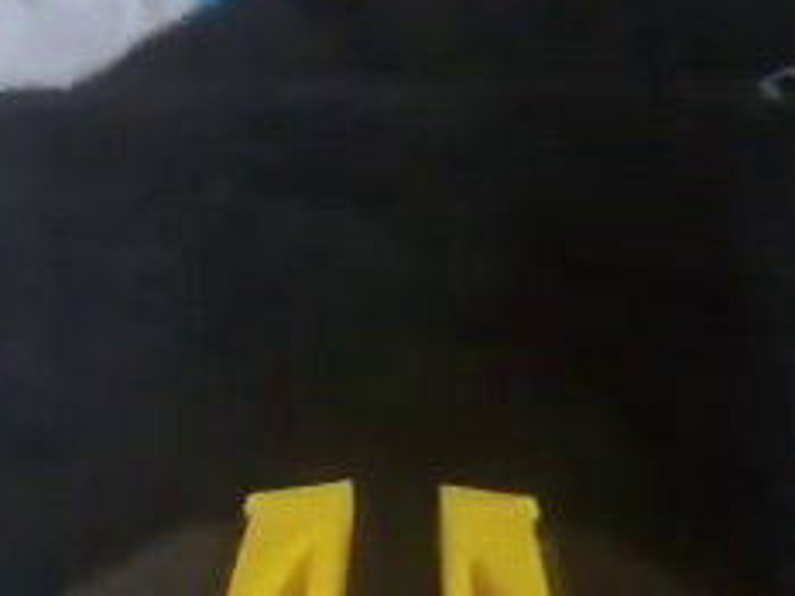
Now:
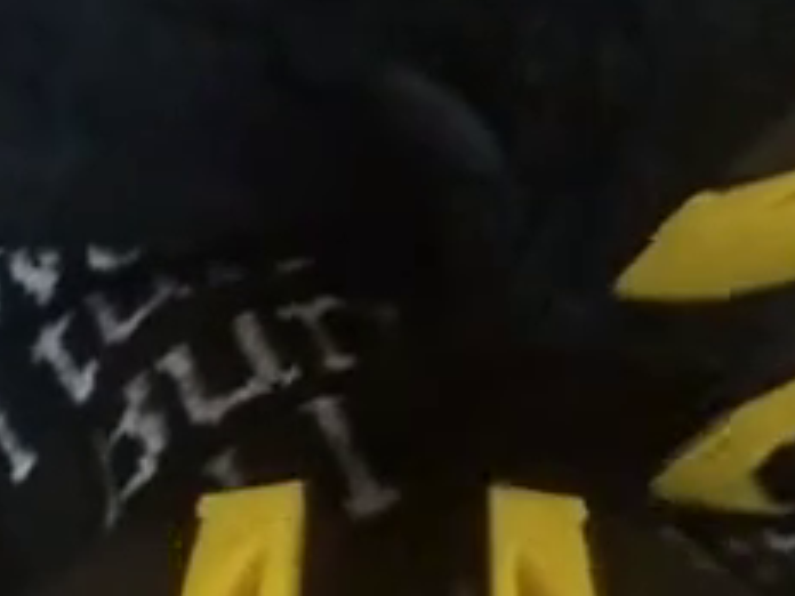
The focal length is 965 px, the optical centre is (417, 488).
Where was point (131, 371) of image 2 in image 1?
out of view
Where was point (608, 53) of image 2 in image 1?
out of view
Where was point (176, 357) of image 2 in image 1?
out of view
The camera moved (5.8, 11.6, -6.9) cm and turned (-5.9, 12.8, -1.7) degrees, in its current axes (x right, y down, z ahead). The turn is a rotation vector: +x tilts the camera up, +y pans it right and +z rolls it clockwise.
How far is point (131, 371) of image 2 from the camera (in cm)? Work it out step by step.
In image 1: out of view, so can't triangulate
Depth ≈ 30.9 cm
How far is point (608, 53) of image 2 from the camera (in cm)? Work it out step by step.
In image 1: out of view, so can't triangulate
Depth ≈ 35.3 cm
